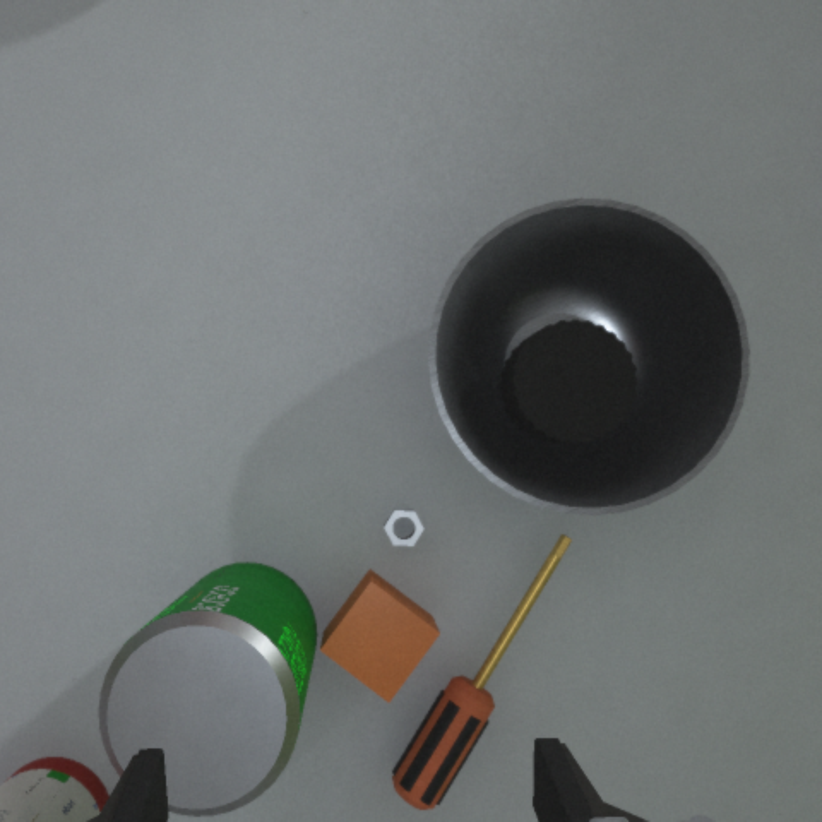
Counting only the direction the gripper points, the nut is ahead of the jaw tips by twenty-one centimetres.
To line the gripper up with the bowl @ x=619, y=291 in its own frame, it must move nine centimetres up.
For alignment with the screwdriver, the direction of travel is right.
With respect to the fingers, the can is located on the left.
Measured against the claw, the nut lies right.
For the fingertips to be even with the screwdriver, the arm must advance eighteen centimetres.
Lining my fingers up with the bowl takes a sideways move of thirteen centimetres right.
